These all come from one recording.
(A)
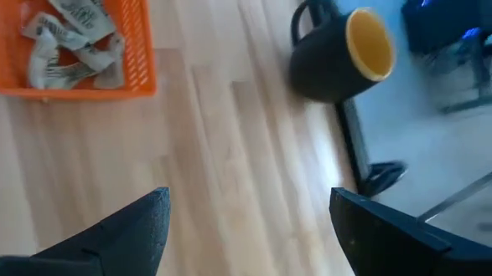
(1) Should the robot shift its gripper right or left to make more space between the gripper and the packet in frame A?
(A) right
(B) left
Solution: A
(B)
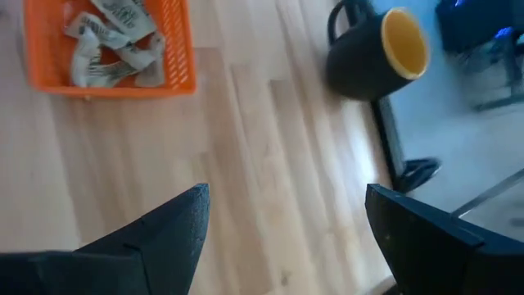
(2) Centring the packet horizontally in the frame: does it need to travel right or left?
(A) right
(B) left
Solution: A
